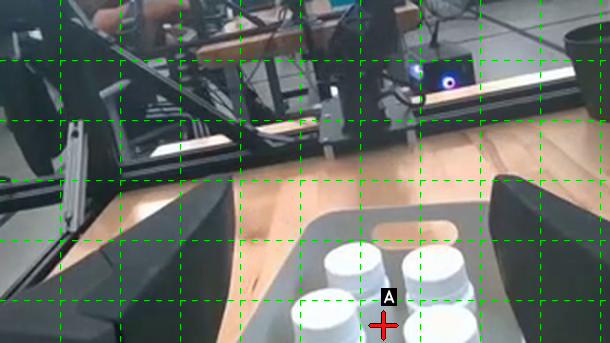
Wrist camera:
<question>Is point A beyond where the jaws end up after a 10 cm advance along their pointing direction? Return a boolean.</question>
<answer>true</answer>
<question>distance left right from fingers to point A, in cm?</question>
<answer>right 3.1 cm</answer>
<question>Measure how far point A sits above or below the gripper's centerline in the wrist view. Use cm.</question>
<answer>down 19.7 cm</answer>
